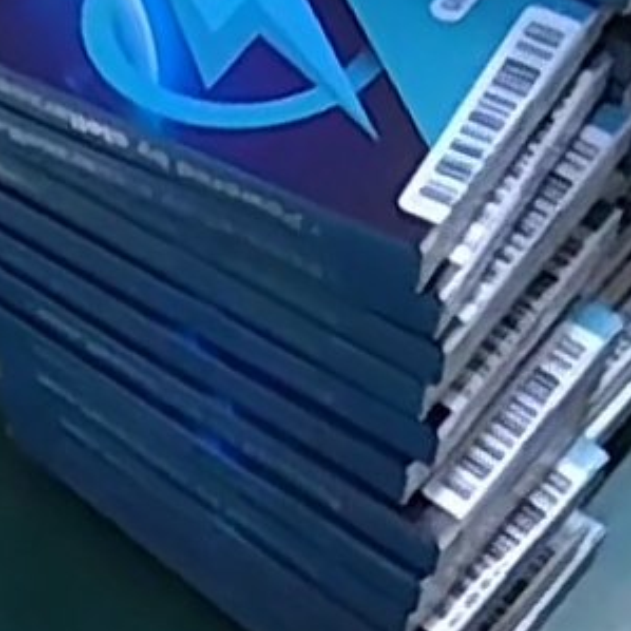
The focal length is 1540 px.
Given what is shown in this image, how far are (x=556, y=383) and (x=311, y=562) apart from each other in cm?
6.7

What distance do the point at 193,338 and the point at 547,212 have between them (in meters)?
0.08

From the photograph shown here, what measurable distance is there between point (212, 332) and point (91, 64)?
0.220ft

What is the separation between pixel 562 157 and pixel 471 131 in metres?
0.04

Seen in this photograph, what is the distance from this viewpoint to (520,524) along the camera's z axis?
36.9 centimetres

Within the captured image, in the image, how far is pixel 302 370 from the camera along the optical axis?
0.32 m

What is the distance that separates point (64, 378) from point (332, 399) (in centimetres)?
8.4

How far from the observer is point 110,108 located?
0.937 ft

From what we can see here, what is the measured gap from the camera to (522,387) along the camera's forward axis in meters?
0.34

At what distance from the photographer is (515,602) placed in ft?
1.28

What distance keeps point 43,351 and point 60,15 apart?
0.330 feet

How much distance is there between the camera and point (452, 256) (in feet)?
0.91

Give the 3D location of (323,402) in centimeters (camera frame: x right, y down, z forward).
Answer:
(0.2, 1.7, 31.6)

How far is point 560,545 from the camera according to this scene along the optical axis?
39.8cm

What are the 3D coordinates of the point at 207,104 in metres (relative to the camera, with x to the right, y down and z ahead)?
(-0.020, -0.039, 0.283)

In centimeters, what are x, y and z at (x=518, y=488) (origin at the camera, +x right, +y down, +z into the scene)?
(4.8, 4.1, 37.2)

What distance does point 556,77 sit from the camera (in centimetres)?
29.4

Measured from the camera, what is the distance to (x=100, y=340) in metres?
0.35
